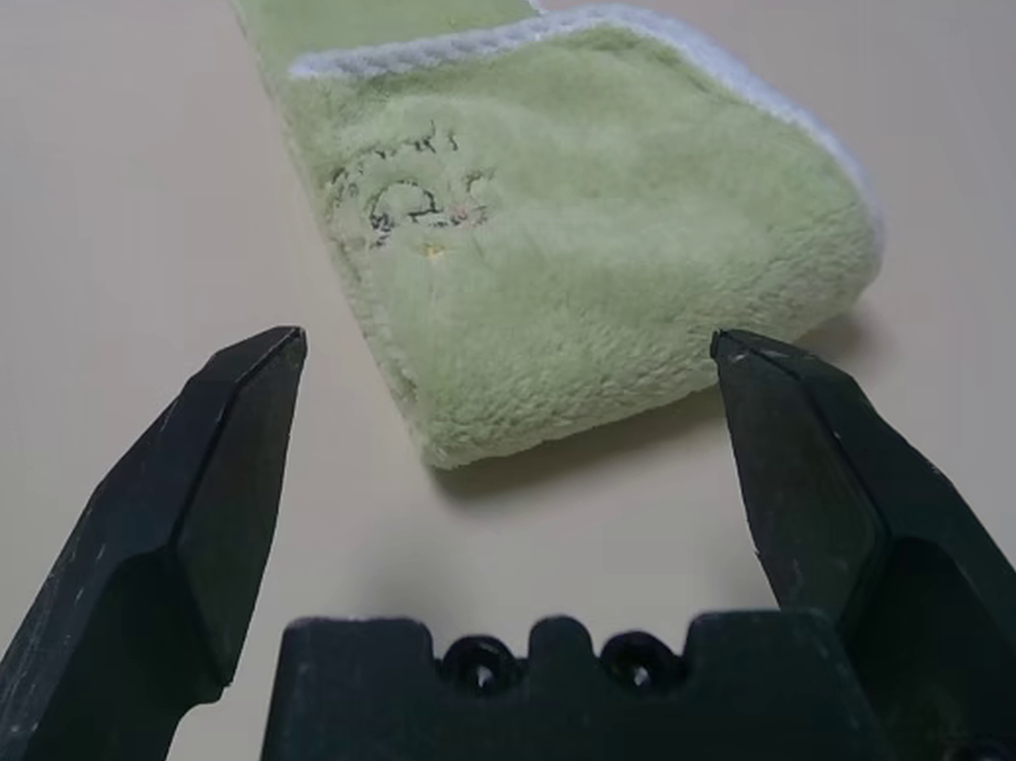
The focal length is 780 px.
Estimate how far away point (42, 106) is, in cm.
26.6
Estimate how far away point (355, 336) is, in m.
0.203
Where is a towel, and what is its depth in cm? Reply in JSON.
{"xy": [556, 195], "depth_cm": 16.8}
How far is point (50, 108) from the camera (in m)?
0.266
